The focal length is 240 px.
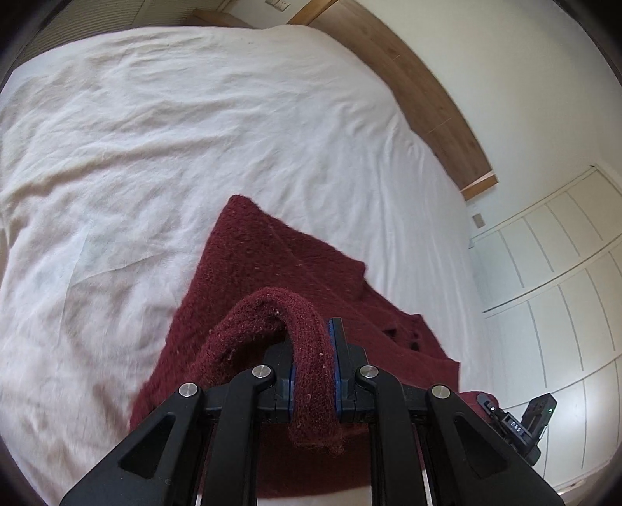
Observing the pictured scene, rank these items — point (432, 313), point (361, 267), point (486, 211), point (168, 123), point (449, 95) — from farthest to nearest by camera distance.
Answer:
point (486, 211) → point (449, 95) → point (432, 313) → point (361, 267) → point (168, 123)

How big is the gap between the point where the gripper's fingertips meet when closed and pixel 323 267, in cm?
12.3

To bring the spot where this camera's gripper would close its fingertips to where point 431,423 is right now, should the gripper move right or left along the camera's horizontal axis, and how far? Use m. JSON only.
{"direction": "right", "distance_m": 0.038}

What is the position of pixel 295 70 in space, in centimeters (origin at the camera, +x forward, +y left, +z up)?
(55.0, 4.8, 58.0)

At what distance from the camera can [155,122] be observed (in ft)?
0.599

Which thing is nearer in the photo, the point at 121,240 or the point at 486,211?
the point at 121,240

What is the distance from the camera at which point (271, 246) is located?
0.195 meters

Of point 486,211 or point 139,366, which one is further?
point 486,211

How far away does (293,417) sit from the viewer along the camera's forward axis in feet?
0.222

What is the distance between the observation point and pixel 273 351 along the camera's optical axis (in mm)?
91

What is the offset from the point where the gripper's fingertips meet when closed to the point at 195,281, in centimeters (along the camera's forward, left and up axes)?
(1.6, 7.7, 2.3)

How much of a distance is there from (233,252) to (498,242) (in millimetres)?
2357

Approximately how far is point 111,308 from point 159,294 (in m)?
0.039

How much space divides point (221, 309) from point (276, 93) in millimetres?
444

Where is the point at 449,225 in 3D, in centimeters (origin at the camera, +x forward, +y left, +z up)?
(103.3, -67.5, 18.8)

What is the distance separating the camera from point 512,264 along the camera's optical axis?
58.67 inches

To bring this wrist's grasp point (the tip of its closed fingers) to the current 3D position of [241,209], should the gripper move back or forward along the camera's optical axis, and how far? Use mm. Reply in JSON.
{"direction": "forward", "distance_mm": 57}

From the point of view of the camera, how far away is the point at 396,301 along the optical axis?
0.367 metres

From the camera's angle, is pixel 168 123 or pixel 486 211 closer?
pixel 168 123

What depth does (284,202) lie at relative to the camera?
273mm

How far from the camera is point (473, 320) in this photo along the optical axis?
73.6 cm

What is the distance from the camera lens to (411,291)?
0.424m

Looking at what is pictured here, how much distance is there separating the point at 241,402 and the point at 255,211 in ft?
0.526

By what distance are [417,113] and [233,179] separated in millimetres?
1611

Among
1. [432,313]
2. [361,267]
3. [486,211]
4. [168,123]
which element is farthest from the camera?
[486,211]

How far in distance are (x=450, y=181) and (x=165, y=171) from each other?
1.670 metres

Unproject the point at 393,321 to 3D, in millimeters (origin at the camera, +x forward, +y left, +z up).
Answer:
(312, -112, -80)
